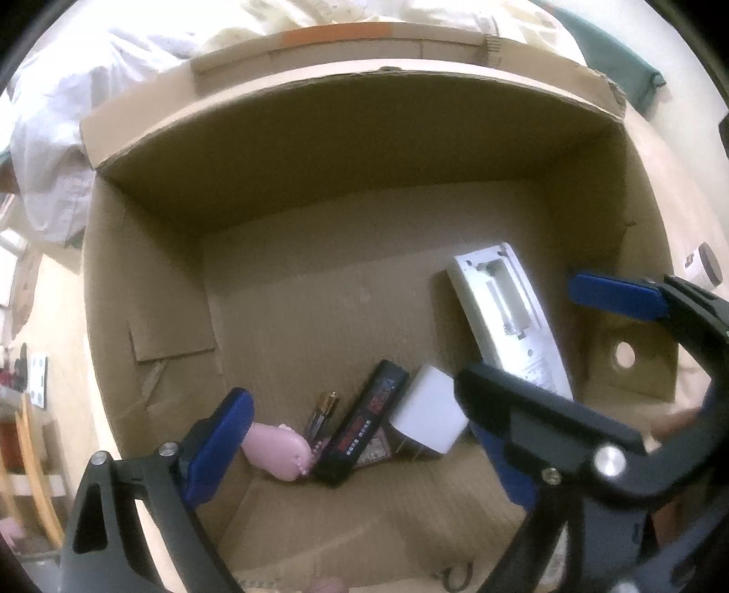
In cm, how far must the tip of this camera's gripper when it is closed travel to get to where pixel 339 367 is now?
3.8

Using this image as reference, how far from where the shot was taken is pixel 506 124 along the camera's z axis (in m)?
0.105

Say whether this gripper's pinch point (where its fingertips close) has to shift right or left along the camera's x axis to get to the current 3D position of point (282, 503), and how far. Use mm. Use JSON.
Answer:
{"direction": "left", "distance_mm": 45}

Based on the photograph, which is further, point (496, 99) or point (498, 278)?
point (498, 278)

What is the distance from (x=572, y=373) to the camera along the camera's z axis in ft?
0.556

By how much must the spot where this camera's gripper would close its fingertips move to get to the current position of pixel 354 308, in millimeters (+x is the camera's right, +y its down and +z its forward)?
(-4, -36, 39)

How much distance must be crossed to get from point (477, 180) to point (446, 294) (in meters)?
0.088

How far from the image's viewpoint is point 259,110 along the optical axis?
0.076 meters

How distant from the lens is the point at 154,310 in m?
0.106

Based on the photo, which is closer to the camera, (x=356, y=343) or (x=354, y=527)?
(x=354, y=527)

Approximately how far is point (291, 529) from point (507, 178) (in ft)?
0.856

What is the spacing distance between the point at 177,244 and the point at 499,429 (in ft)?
0.572

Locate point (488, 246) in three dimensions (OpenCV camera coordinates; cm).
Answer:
(8.7, -4.4, 17.5)

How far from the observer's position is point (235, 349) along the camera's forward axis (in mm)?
164

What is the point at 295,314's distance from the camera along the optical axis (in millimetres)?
167

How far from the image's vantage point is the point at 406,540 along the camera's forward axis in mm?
89

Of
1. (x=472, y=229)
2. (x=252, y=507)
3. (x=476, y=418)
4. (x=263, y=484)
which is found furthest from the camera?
(x=472, y=229)

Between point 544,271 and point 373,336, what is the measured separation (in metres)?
0.136

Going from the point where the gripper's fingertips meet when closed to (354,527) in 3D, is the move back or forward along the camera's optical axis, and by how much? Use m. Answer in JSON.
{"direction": "back", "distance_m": 0.027}

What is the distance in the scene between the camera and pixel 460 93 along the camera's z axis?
8.3 centimetres

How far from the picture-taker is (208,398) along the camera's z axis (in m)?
0.140

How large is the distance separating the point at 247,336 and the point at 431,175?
154mm

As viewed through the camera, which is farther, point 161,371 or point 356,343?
point 356,343

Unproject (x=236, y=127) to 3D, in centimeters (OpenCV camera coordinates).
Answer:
(-4.6, -6.8, 8.1)

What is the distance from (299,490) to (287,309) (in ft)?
0.367

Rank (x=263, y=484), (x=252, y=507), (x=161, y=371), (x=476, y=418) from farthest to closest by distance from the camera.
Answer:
1. (x=263, y=484)
2. (x=252, y=507)
3. (x=161, y=371)
4. (x=476, y=418)

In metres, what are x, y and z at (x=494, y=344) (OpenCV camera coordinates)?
(0.072, 0.019, 0.140)
